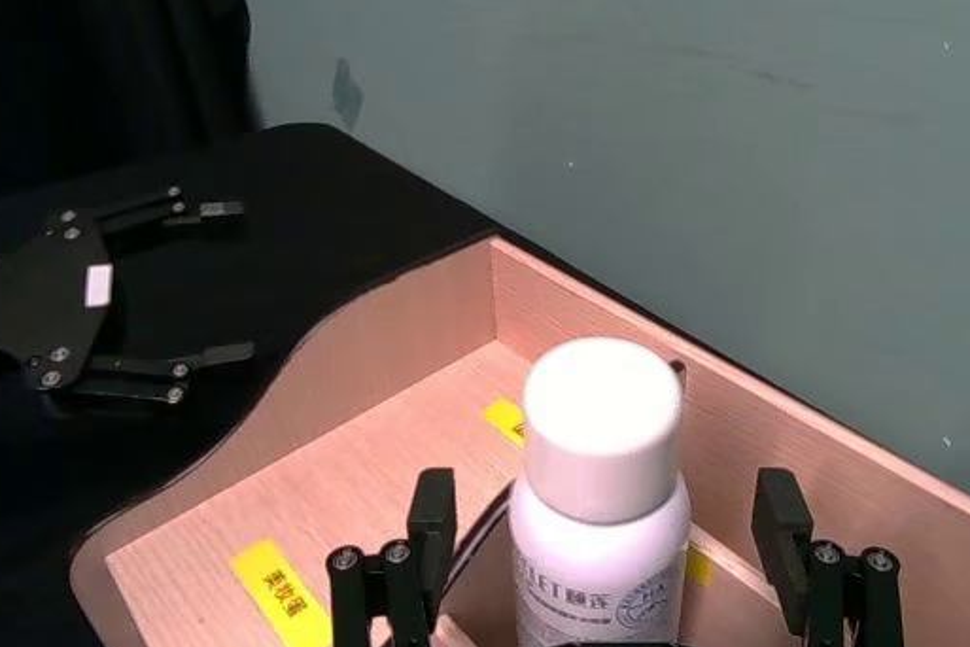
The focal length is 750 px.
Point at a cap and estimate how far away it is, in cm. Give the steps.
Pixel: (604, 396)
Opposite edges: (603, 337), (603, 523)
Apparent size = 523 − 337 = 186 px
True size ≈ 4.1 cm
Depth = focal length × true size / apparent size = 750 × 4.1 / 186 = 16.5 cm
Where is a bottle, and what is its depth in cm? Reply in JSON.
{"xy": [600, 500], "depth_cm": 15.7}
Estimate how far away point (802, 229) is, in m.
0.410
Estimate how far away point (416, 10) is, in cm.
61.4
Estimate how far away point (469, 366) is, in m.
0.334
